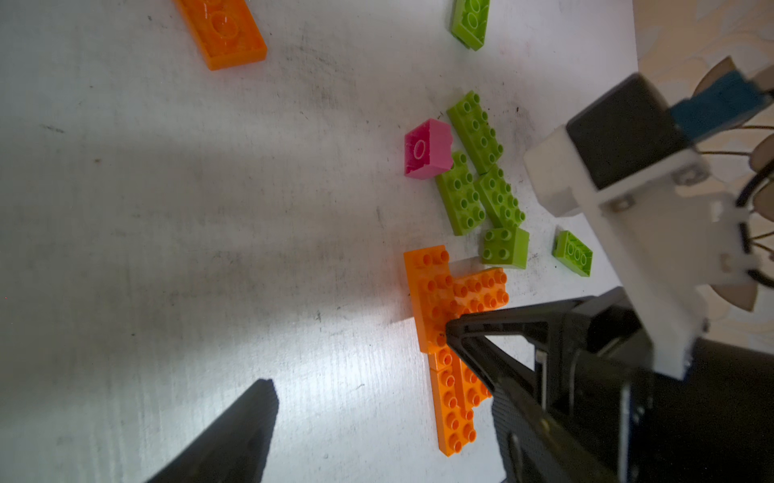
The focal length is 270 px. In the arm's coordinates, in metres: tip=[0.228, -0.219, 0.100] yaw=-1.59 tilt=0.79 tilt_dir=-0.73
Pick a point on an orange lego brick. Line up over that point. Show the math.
Orange lego brick: at (221, 24)
Going straight down, the gripper lands at: (308, 340)
Offset right in the picture ≈ -0.054 m
Offset up in the picture ≈ 0.162 m
Picture right, in the arm's axes = (cos(yaw), sin(yaw)) = (cos(-1.59), sin(-1.59)) = (-0.019, -1.000)
Picture up, in the arm's axes = (-sin(yaw), cos(yaw)) = (1.000, -0.019)
Move = offset right × picture right + offset up × picture up = -0.054 × (-0.019, -1.000) + 0.162 × (1.000, -0.019) = (0.163, 0.051) m
New position = tip + move = (0.228, -0.219) + (0.163, 0.051) = (0.391, -0.168) m
Length of the move = √(0.163² + 0.051²) = 0.171 m
Lined up before the move (within 0.02 m)? 0.171 ≥ 0.02, so no
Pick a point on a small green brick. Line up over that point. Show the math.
Small green brick: at (506, 242)
Going straight down, the gripper lands at: (308, 340)
Offset right in the picture ≈ 0.161 m
Offset up in the picture ≈ 0.061 m
Picture right, in the arm's axes = (cos(yaw), sin(yaw)) = (cos(-1.59), sin(-1.59)) = (-0.019, -1.000)
Picture up, in the arm's axes = (-sin(yaw), cos(yaw)) = (1.000, -0.019)
Move = offset right × picture right + offset up × picture up = 0.161 × (-0.019, -1.000) + 0.061 × (1.000, -0.019) = (0.058, -0.162) m
New position = tip + move = (0.228, -0.219) + (0.058, -0.162) = (0.286, -0.381) m
Length of the move = √(0.058² + (-0.162)²) = 0.172 m
Lined up before the move (within 0.02 m)? 0.172 ≥ 0.02, so no
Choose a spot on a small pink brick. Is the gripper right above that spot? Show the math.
Small pink brick: at (428, 141)
Going straight down, the gripper lands at: (308, 340)
Offset right in the picture ≈ 0.072 m
Offset up in the picture ≈ 0.123 m
Picture right, in the arm's axes = (cos(yaw), sin(yaw)) = (cos(-1.59), sin(-1.59)) = (-0.019, -1.000)
Picture up, in the arm's axes = (-sin(yaw), cos(yaw)) = (1.000, -0.019)
Move = offset right × picture right + offset up × picture up = 0.072 × (-0.019, -1.000) + 0.123 × (1.000, -0.019) = (0.122, -0.074) m
New position = tip + move = (0.228, -0.219) + (0.122, -0.074) = (0.350, -0.293) m
Length of the move = √(0.122² + (-0.074)²) = 0.143 m
Lined up (within 0.02 m)? 0.143 ≥ 0.02, so no
